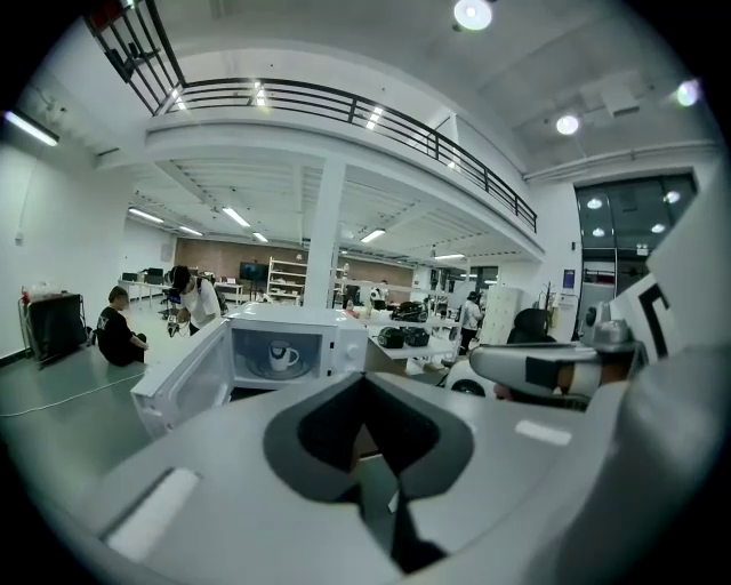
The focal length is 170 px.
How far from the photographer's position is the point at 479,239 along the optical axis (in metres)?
3.588

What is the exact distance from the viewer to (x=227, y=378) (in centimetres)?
38.3

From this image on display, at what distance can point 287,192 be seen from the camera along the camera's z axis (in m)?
2.587

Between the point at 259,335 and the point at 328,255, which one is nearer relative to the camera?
the point at 259,335

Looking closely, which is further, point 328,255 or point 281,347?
point 328,255

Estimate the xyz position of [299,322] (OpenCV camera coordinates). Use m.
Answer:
(-0.186, 0.088, 0.481)

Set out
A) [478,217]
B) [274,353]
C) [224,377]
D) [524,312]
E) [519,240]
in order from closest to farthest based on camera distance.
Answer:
1. [224,377]
2. [274,353]
3. [524,312]
4. [478,217]
5. [519,240]

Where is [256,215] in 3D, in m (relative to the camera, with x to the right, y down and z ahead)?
(-2.727, -1.967, 3.759)

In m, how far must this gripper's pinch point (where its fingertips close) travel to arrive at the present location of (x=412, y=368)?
2.642

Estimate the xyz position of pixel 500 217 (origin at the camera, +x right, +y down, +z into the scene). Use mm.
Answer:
(2277, -1251, 2299)

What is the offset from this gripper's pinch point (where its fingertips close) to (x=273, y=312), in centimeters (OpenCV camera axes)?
(-31.1, 1.3, 42.8)

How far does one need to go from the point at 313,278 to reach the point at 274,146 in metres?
1.318

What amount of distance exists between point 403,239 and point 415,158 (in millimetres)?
3186

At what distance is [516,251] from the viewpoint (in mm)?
3899

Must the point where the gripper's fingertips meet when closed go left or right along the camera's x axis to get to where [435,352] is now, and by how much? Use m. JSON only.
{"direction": "right", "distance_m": 0.969}

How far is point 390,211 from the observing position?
303.6cm

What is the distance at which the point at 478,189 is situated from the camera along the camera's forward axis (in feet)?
6.365

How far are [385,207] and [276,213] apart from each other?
2.532 meters

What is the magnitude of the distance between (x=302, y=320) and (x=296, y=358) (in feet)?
0.506

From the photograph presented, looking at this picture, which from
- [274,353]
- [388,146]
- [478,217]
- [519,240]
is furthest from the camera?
[519,240]

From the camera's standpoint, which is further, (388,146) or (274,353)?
(388,146)

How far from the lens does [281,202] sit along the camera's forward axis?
300.7 cm

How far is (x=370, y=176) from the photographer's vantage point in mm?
1634

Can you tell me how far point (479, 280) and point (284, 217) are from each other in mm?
6167

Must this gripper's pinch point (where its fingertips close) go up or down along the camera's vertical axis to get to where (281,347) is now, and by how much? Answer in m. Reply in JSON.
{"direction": "down", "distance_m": 0.124}

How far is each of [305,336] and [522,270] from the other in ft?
18.687

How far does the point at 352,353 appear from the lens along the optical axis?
19.32 inches
